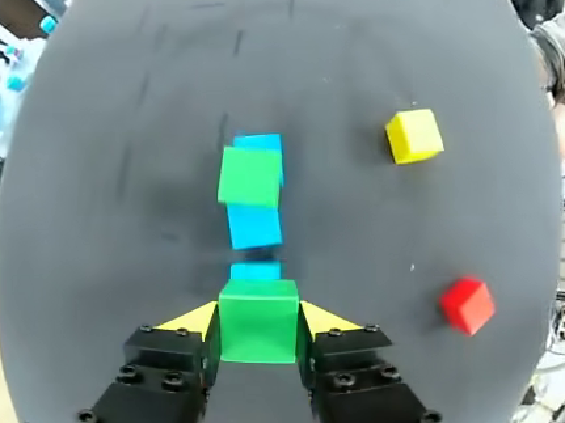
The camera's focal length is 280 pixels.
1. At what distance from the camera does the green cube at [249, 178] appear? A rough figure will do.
15 cm.
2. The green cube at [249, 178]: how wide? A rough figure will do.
3 cm.
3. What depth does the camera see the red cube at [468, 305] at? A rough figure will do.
14 cm.
